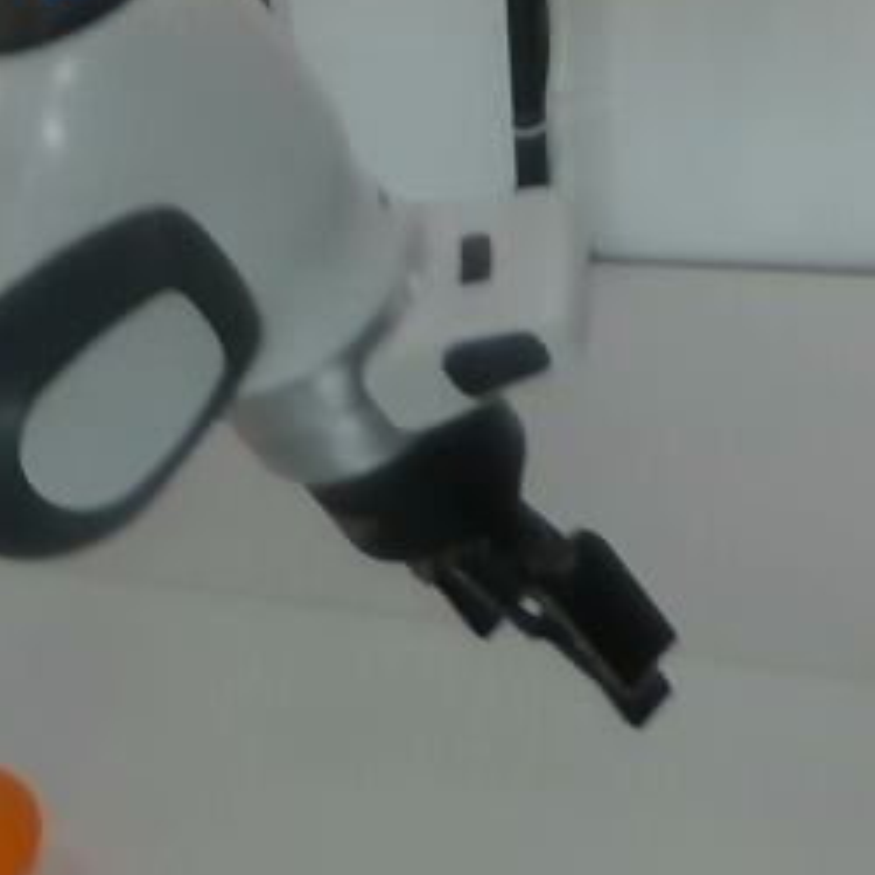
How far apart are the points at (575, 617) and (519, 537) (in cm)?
3.8
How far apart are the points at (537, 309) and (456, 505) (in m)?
0.09
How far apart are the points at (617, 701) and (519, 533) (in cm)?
8.4
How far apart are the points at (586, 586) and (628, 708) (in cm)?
8.3
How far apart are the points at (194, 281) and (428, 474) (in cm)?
13.2
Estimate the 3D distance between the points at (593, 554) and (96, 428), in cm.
19.6
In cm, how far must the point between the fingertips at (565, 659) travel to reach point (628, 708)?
5.1
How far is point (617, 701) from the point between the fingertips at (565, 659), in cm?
5.3
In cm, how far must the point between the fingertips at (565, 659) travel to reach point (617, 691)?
5.4
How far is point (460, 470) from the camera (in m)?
0.71
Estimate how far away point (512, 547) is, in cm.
74.0
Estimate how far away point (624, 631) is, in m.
0.75
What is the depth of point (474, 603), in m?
0.85
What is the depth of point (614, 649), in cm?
73.6
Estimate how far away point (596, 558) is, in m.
0.72
